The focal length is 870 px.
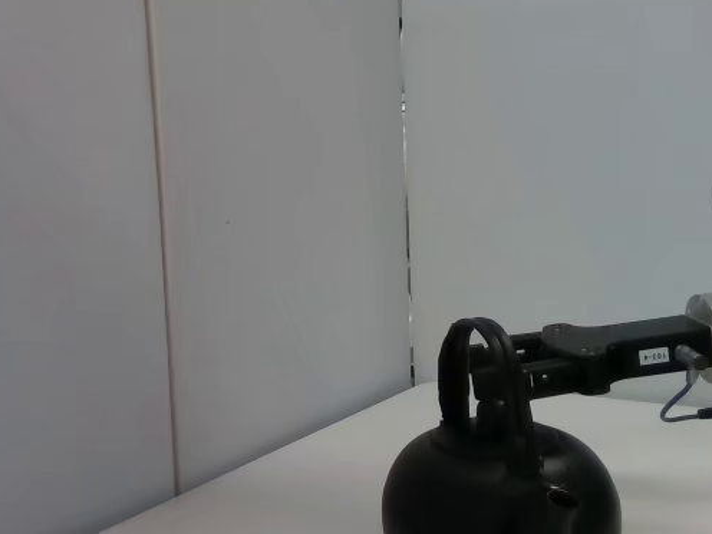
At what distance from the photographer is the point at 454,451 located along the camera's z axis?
0.473 meters

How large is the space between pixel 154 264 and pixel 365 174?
0.340 m

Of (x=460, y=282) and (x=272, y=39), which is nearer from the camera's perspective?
(x=272, y=39)

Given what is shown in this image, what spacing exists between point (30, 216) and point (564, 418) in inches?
21.18

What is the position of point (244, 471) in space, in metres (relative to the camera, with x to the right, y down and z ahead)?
(-0.095, 0.174, 0.745)

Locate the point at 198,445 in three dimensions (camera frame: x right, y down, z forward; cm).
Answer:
(-12.8, 14.6, 71.5)

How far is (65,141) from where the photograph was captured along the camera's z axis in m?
0.590

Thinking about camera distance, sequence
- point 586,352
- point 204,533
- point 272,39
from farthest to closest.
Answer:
point 272,39 → point 204,533 → point 586,352

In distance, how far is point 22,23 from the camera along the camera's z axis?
0.560 m

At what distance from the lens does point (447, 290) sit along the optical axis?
1.028 metres

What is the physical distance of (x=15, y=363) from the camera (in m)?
0.561

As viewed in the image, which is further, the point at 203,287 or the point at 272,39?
the point at 272,39

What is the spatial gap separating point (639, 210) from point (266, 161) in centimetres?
39.0

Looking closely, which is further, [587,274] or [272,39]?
[587,274]

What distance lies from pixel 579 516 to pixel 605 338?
12.2 centimetres

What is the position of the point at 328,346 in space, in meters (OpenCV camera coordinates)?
(-0.028, 0.081, 0.886)

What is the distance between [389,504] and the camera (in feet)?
1.619

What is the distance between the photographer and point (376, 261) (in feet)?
3.195

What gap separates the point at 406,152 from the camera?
102.7cm

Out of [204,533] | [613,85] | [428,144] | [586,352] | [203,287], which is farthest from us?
[428,144]

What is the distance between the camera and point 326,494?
2.225 feet

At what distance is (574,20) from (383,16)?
0.206m

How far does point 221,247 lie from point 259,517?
8.89 inches
